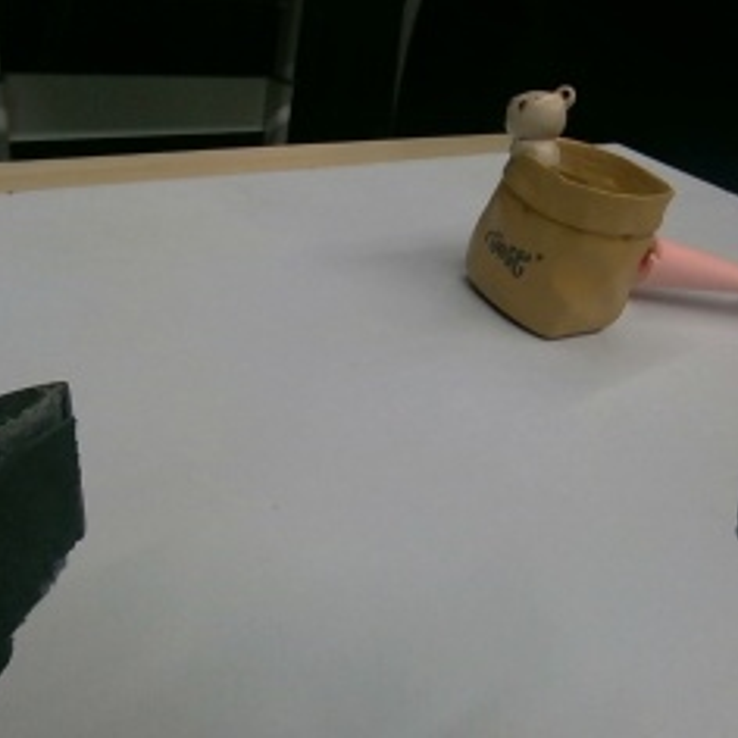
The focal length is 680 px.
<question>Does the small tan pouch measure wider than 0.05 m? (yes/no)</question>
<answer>Yes.</answer>
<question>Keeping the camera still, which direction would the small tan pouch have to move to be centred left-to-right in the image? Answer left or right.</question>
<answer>Left.</answer>
